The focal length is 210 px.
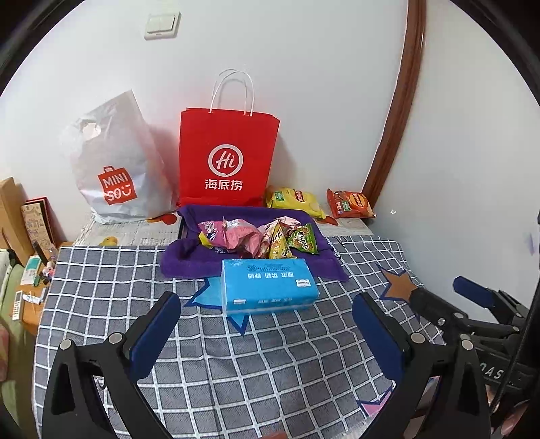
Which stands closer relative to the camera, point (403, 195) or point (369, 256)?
point (369, 256)

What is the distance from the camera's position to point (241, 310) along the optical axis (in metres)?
0.316

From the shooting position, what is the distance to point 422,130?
0.492 meters

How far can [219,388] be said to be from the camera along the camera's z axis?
223 millimetres

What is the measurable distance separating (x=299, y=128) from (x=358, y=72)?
297 millimetres

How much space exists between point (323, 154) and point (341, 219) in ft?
0.748

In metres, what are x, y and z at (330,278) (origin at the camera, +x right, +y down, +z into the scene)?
(0.142, 0.098, 0.437)

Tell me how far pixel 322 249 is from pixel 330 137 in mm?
391

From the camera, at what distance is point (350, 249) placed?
53.4 centimetres

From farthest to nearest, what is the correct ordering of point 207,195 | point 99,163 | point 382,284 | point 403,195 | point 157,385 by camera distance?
point 403,195, point 207,195, point 382,284, point 99,163, point 157,385

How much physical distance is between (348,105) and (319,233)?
43.9cm

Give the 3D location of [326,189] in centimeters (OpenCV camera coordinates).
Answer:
(22.7, -16.7, 73.8)

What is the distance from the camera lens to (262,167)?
0.499m

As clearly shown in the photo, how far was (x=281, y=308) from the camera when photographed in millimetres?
339

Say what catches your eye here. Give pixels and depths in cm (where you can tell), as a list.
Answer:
- yellow chips bag [295,200]: 61.5 cm
- purple cloth [188,259]
- white plastic shopping bag [115,169]: 35.4 cm
- grey checked bed cover [236,365]: 25.5 cm
- red paper bag [225,158]: 46.8 cm
- blue tissue pack [270,287]: 32.1 cm

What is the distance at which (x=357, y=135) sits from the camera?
622 mm

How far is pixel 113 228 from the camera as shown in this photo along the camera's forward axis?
16.85 inches

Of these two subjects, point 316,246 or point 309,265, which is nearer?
point 309,265
